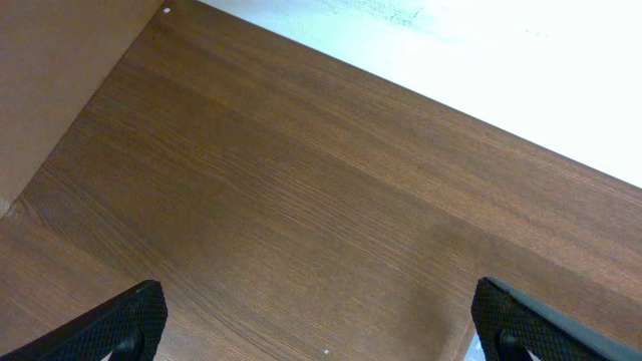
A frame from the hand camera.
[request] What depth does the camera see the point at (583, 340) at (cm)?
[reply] 6 centimetres
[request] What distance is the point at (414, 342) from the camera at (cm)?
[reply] 40 centimetres
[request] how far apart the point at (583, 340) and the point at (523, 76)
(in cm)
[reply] 41 centimetres
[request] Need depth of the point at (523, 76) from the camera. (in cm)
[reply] 39 centimetres
